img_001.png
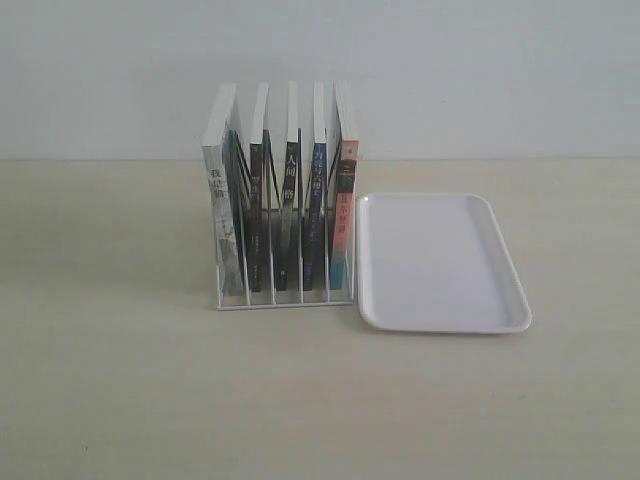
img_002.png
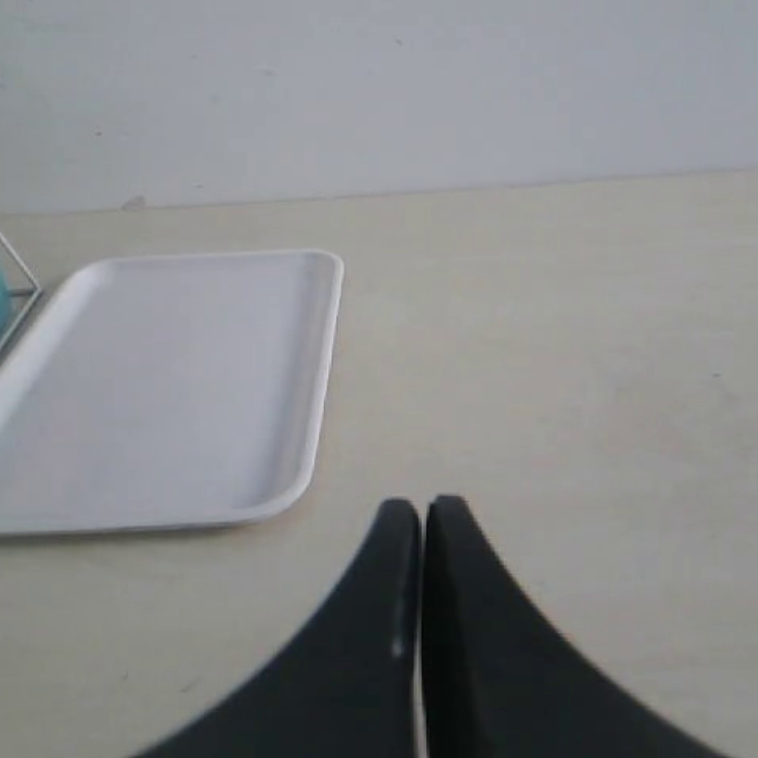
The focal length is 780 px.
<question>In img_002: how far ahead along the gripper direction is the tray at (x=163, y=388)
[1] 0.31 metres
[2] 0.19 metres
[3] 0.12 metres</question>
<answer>1</answer>
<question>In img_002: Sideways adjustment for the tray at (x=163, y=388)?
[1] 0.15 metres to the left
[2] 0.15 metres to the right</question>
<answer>1</answer>
